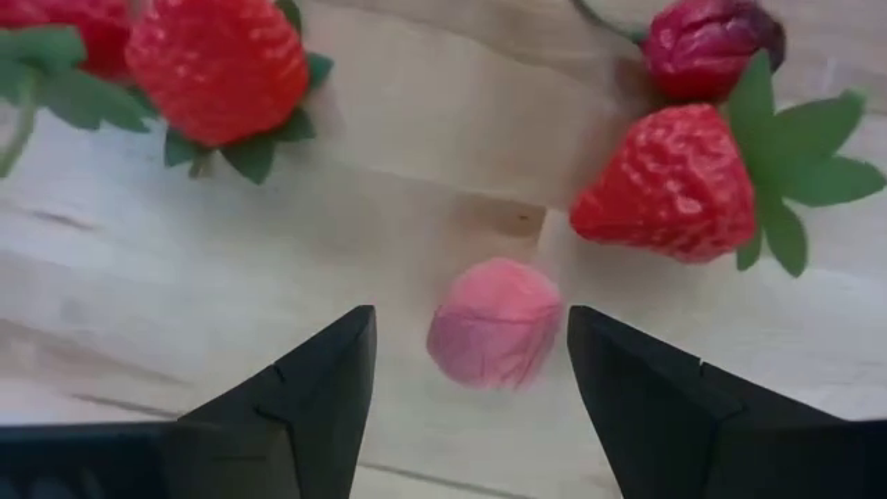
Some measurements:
From the camera, how far is the strawberry at <677, 183> in cm? No need to be exact. Write numbers in words.
Answer:
nine centimetres
How much is the width of the small pink berry at <495, 322> in cm? No need to be exact. Write numbers in words.
Answer:
three centimetres
Tell me how far into the scene the small pink berry at <495, 322> sits, measured from the camera. (in cm) No need to be exact. Write numbers in words.
Answer:
ten centimetres
